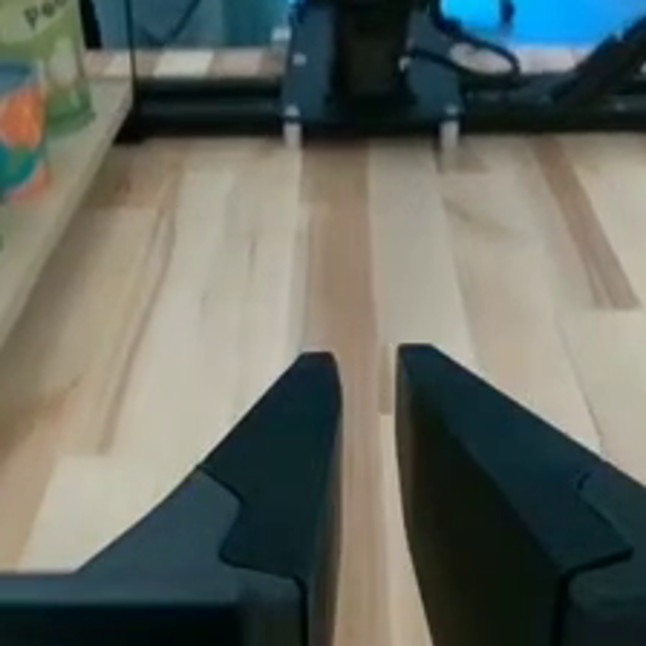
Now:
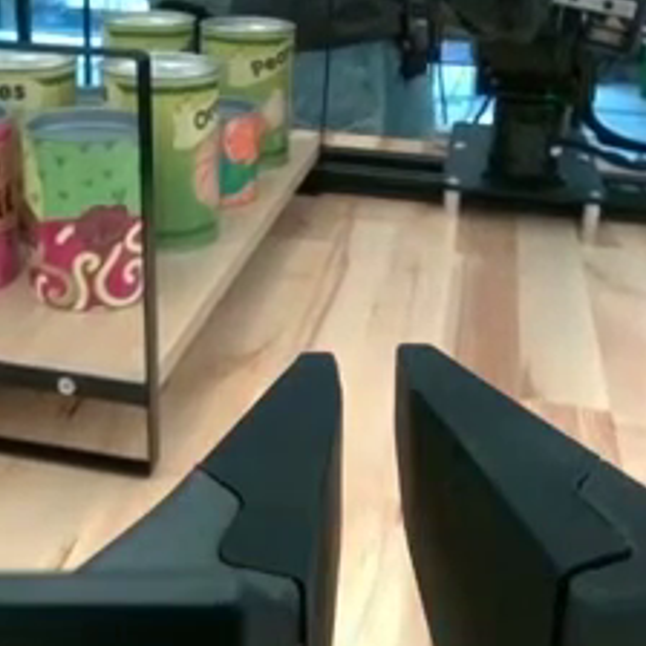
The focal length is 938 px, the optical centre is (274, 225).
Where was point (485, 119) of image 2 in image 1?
[323, 29]
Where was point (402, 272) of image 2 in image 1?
[237, 242]
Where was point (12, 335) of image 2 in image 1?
out of view
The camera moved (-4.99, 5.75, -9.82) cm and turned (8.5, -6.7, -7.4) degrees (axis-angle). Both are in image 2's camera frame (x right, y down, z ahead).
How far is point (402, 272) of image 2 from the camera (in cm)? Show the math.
Match in image 1: (237, 242)
Lens distortion: small
Corrected for the turn = (237, 242) rotated by (-8.5, 6.7, 7.4) degrees = (336, 385)
Disparity in y = 385 - 272 = 113 px
Pixels from centre = 385 - 225 = 160 px
Depth = (focal length · move down - pixels from centre · move ahead) / disparity = (938 · 5.75 - 160 · (-9.82)) / 113 = (5393.5 - (-1571.2)) / 113 = 6964.7 / 113 = 61.6 cm
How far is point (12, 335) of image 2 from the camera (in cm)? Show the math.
Match in image 1: out of view, so can't triangulate
Estimated depth ≈ 41.8 cm
